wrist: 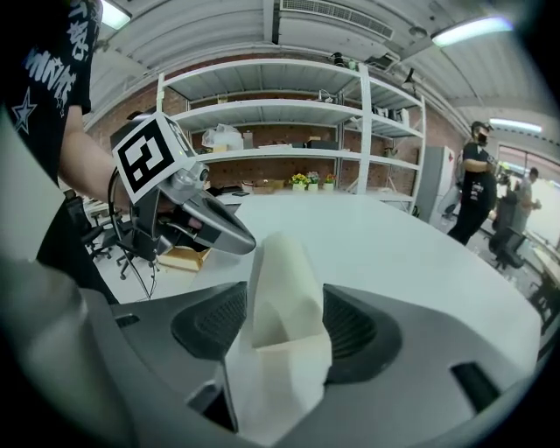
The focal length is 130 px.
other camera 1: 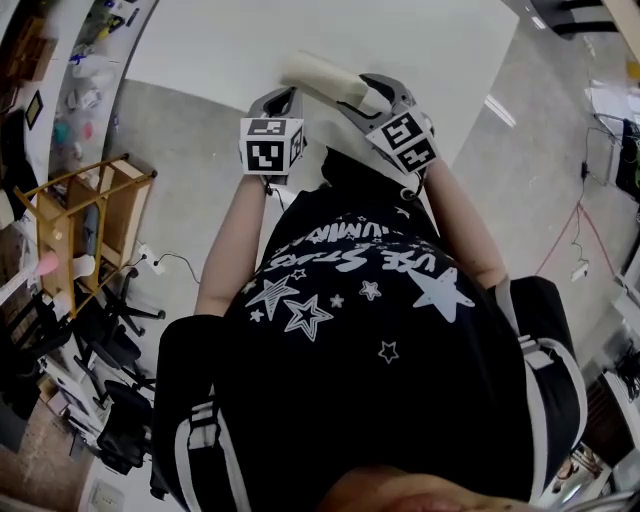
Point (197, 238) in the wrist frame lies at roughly 0.130 m from the camera.
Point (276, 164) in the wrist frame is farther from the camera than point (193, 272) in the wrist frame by 0.481 m.
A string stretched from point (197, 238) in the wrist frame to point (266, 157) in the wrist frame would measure 1.693 m.
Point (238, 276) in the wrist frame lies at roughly 0.171 m from the camera.
